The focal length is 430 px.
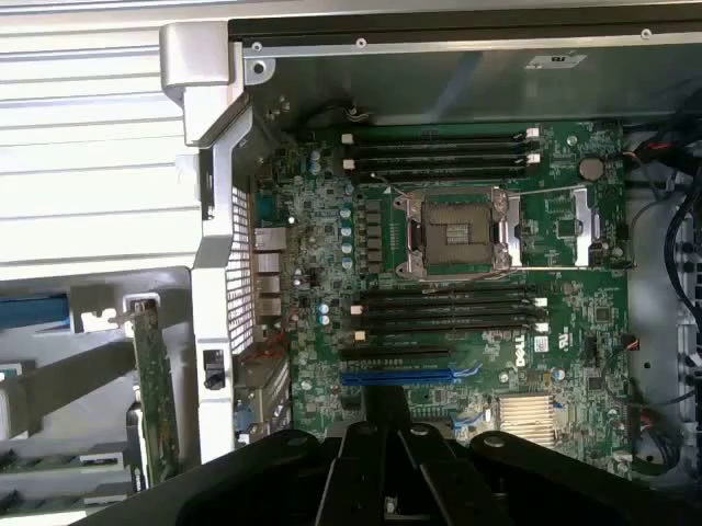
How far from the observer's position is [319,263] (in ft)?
1.173

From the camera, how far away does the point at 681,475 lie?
361 mm

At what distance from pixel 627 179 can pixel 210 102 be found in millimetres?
333

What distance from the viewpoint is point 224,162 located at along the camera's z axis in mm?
223

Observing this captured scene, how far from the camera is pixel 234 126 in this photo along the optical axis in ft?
0.730

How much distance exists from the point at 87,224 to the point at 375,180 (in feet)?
0.851

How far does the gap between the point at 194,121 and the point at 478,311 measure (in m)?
0.256

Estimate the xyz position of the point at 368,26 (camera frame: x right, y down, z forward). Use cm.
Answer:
(0.9, -11.5, 20.5)

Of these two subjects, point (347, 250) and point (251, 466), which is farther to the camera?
point (347, 250)

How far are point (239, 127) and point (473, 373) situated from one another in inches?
10.31

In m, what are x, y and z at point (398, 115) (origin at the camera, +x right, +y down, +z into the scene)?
(0.038, -0.118, 0.334)

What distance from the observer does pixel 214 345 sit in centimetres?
20.9

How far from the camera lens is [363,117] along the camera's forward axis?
0.336 m

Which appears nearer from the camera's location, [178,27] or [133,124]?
[178,27]

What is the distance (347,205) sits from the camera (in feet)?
1.167

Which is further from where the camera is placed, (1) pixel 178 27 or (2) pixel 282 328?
(2) pixel 282 328

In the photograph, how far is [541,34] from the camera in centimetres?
21.2
